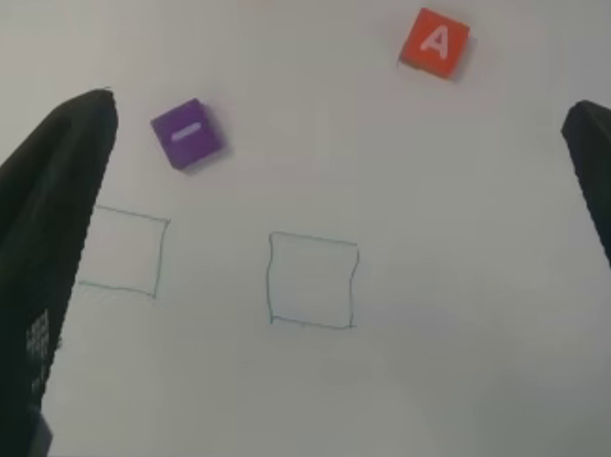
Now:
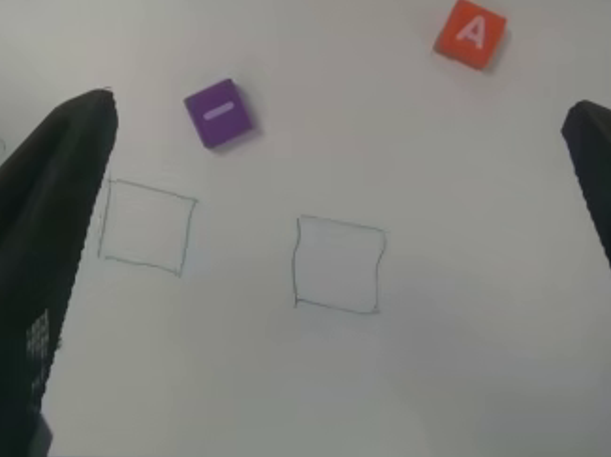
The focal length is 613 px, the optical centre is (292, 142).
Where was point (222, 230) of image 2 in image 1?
[195, 250]
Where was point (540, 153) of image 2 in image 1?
[510, 158]
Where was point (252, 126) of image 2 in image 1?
[221, 146]
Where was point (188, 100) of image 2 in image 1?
[155, 122]
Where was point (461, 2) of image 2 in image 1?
[424, 12]
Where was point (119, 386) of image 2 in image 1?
[98, 412]
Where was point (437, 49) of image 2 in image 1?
[401, 60]
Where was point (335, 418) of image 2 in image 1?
[316, 434]
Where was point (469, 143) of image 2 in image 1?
[438, 152]
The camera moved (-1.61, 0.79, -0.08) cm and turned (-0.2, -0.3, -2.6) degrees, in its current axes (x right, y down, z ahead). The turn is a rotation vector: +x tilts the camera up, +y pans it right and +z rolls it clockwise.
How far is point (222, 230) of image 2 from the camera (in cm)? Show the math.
Match in image 1: (195, 250)
Lens distortion: small
Corrected for the turn = (195, 250) rotated by (0.2, 0.3, 2.6) degrees = (194, 243)
Disparity in x = 194 − 222 = -28 px
Pixels from centre = 194 − 292 = -98 px
Depth = (focal length × move right − pixels from centre × move ahead) ÷ disparity = (613 × (-1.61) − (-98) × (-0.08)) ÷ (-28) = (-986.93 − 7.84) ÷ (-28) = -994.77 ÷ (-28) = 35.5 cm
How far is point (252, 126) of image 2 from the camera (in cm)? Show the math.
Match in image 1: (221, 146)
Lens distortion: small
Corrected for the turn = (221, 146) rotated by (0.2, 0.3, 2.6) degrees = (224, 141)
Disparity in x = 224 − 252 = -28 px
Pixels from centre = 224 − 292 = -68 px
Depth = (focal length × move right − pixels from centre × move ahead) ÷ disparity = (613 × (-1.61) − (-68) × (-0.08)) ÷ (-28) = (-986.93 − 5.44) ÷ (-28) = -992.37 ÷ (-28) = 35.4 cm
